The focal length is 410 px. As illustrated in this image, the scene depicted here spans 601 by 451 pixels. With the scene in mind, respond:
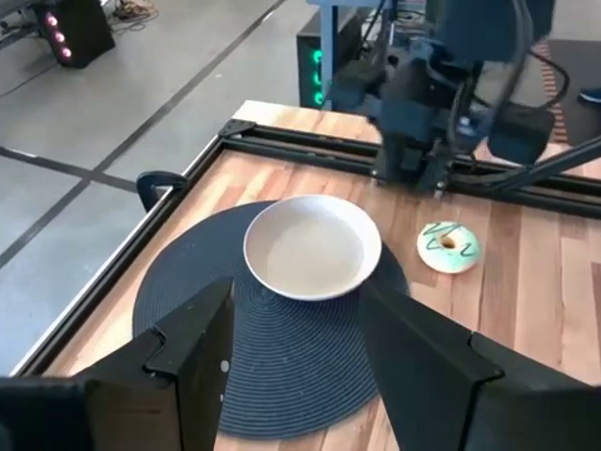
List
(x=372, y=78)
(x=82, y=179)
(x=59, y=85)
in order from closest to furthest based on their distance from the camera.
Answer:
1. (x=372, y=78)
2. (x=82, y=179)
3. (x=59, y=85)

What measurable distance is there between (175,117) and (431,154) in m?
2.20

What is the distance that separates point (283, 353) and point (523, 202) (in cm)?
46.6

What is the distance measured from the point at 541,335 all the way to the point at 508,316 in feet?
0.13

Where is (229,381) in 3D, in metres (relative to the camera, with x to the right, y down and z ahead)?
(-0.087, 0.191, 0.487)

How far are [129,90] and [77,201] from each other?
1211 mm

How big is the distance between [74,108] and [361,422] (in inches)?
117.29

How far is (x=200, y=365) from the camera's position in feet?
0.22

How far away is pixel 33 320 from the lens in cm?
149.6

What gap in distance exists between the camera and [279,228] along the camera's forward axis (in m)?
0.65

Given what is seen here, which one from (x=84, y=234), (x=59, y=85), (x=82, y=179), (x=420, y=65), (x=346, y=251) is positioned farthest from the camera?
(x=59, y=85)

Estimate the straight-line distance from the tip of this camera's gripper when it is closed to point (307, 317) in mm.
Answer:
450

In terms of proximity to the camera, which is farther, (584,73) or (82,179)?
(584,73)

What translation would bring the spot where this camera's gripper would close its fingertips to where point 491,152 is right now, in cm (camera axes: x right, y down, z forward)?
(16.0, -8.2, 24.7)

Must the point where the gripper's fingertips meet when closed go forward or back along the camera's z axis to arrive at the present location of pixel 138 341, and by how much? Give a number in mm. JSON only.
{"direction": "back", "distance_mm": 44}

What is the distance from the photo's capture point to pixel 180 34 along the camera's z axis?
355.9 cm

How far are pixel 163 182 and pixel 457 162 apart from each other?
524mm

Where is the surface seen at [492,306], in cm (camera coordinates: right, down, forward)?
(25.4, 10.8, 55.7)

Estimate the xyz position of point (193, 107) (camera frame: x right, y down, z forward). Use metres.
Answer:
(-0.714, -0.784, 2.642)

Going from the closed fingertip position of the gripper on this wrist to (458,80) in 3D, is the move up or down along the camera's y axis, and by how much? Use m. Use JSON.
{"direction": "up", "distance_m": 0.138}

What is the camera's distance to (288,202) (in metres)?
0.66

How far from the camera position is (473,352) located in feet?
0.23

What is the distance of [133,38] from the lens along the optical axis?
3.54 m

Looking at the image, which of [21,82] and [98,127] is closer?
[98,127]

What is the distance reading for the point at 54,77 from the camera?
307.6 cm

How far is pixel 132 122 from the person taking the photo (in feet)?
8.35

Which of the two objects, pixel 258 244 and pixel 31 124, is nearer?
pixel 258 244
